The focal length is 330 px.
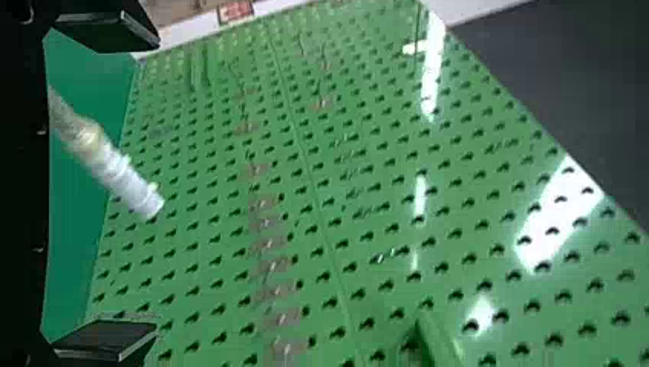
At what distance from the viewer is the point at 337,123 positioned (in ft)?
2.654

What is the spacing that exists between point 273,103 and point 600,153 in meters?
0.786

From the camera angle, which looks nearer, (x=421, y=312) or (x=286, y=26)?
(x=421, y=312)

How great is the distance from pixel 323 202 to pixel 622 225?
20.40 inches

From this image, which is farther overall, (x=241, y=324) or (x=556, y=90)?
(x=556, y=90)

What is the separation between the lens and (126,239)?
2.400 ft

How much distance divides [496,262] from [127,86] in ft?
3.839

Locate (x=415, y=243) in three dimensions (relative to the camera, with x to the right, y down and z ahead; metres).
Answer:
(0.161, 0.104, 0.596)

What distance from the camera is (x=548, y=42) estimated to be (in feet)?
3.239

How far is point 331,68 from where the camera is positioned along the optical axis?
0.944 metres

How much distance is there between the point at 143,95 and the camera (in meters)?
1.058

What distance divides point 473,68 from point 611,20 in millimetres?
585

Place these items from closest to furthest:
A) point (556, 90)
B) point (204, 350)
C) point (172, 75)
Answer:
point (204, 350), point (556, 90), point (172, 75)

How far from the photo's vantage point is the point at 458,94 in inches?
30.95

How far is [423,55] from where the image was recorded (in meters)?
0.895

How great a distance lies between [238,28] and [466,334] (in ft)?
3.872

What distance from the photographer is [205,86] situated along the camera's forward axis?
1.015 m

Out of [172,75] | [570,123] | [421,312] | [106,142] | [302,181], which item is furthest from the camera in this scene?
[172,75]

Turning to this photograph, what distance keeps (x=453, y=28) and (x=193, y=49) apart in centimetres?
88.2

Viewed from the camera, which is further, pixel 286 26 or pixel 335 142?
pixel 286 26

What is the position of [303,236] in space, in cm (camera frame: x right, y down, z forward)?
(-4.4, 9.8, 64.9)

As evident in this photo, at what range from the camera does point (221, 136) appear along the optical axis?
2.843ft

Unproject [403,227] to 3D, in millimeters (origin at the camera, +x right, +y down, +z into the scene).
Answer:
(144, 76, 619)
